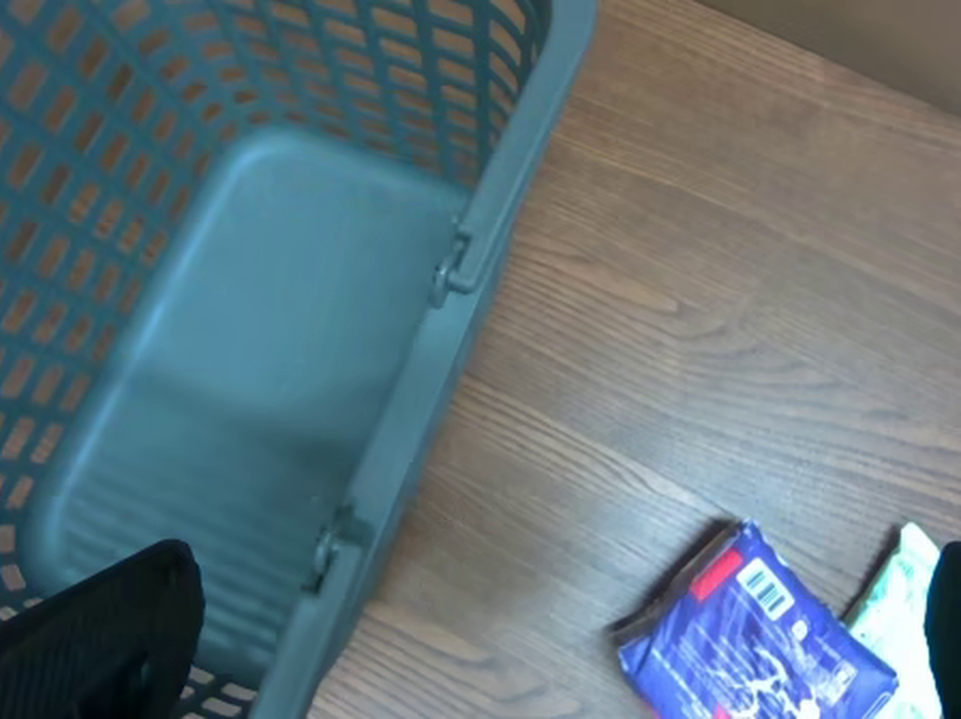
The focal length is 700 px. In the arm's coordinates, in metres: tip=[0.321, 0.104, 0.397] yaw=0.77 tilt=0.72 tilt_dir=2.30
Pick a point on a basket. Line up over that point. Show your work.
Basket: pixel (506, 185)
Going straight down, the gripper lands at: (526, 534)
Error right in the picture ≈ -0.011 m
Error up in the picture ≈ 0.122 m
Picture right, in the arm's axes = (cos(yaw), sin(yaw)) = (cos(0.77), sin(0.77)) = (0.718, 0.696)
Picture up, in the arm's axes = (-sin(yaw), cos(yaw)) = (-0.696, 0.718)
Move = error right * picture right + error up * picture up = -0.011 * (0.718, 0.696) + 0.122 * (-0.696, 0.718) = (-0.093, 0.080) m
Goal = tip + move = (0.321, 0.104) + (-0.093, 0.080) = (0.228, 0.184) m
Length of the move = sqrt((-0.093)^2 + 0.080^2) = 0.123 m
Lined up before moving (within 0.02 m)? 0.123 >= 0.02, so no
